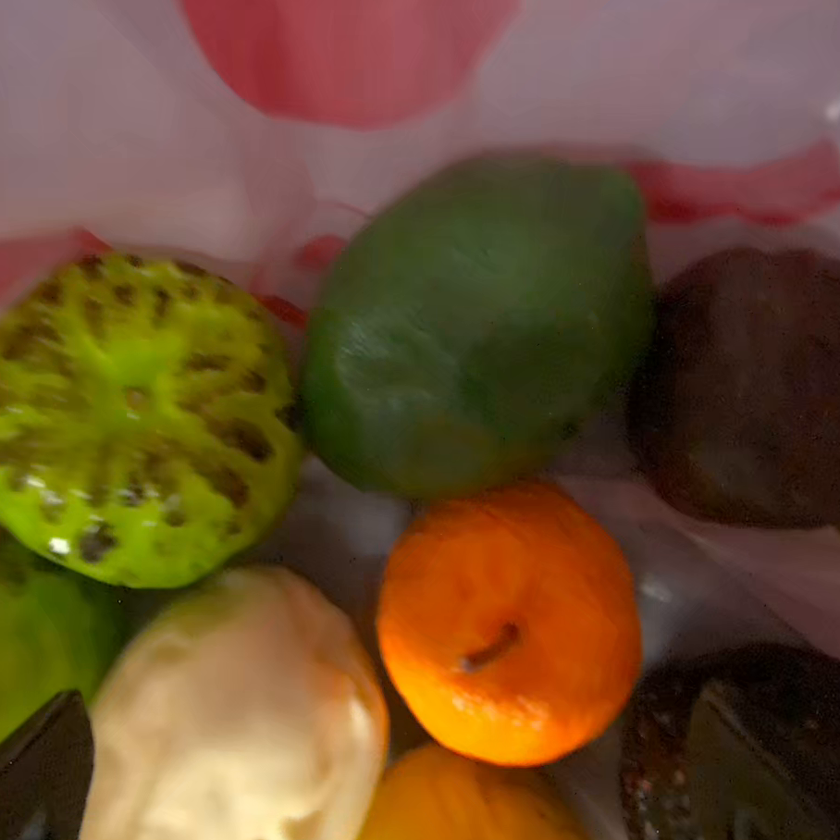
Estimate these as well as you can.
(1) I'm wondering whether the fruit at <505, 620> is less wide than 0.98 inches. (Y/N)
Solution: N
